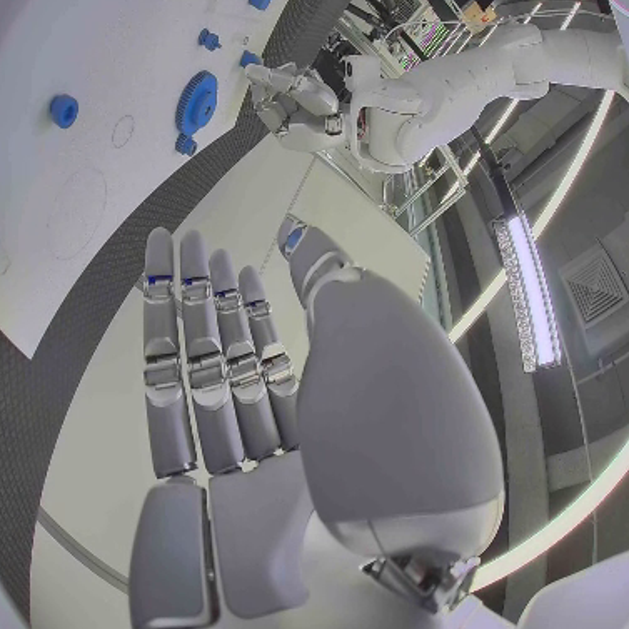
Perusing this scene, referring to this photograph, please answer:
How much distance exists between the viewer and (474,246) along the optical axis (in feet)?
8.037

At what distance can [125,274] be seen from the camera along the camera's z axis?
0.250m

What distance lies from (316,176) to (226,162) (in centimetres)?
81.2

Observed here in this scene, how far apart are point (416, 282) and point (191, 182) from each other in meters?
1.425

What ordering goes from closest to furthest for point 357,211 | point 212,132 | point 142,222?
point 142,222
point 212,132
point 357,211

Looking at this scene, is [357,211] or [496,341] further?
[496,341]

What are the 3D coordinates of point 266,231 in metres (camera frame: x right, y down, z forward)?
(-0.248, -0.340, 1.111)

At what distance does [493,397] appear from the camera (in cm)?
172.8

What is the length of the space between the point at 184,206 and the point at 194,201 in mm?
44

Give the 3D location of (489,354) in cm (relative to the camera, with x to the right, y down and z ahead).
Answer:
(183.0, 33.8, 191.5)

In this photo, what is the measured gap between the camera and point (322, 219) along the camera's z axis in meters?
1.200

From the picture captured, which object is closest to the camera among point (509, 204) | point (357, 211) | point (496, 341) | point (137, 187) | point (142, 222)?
point (137, 187)

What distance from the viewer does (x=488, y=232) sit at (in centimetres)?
223.1

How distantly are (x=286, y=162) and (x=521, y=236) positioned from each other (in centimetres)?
111.1

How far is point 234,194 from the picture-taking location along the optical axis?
1026 mm

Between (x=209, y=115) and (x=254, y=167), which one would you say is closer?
(x=209, y=115)

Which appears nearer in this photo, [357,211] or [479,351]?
[357,211]

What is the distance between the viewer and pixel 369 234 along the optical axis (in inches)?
50.04

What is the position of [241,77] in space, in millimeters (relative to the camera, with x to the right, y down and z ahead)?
(-111, -278, 252)

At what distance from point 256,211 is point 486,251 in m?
2.667

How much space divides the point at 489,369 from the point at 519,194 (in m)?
2.528

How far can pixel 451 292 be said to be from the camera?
2.544 metres

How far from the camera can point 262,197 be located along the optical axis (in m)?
1.094
